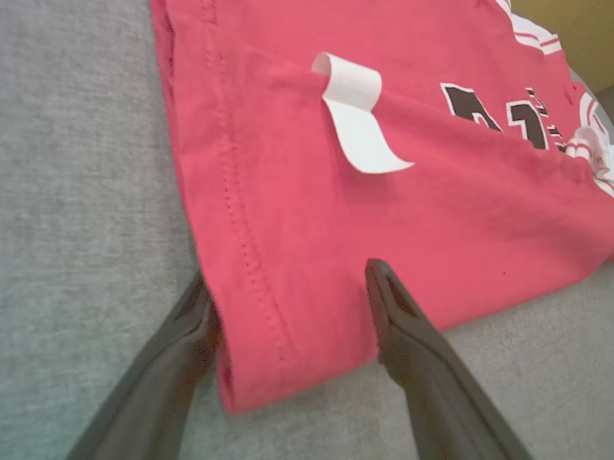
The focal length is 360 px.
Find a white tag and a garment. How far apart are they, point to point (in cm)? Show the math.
White tag: pixel (354, 89), depth: about 13.3 cm
Garment: pixel (494, 221), depth: about 16.7 cm
Difference across the image: about 8.6 cm
Depth difference = 16.7 - 13.3 = 3.4 cm
Total distance = sqrt(difference across the image^2 + depth difference^2) = sqrt(8.6^2 + 3.4^2) = 9.2 cm
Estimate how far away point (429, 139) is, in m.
0.162
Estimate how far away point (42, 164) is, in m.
0.083
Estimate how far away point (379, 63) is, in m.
0.164
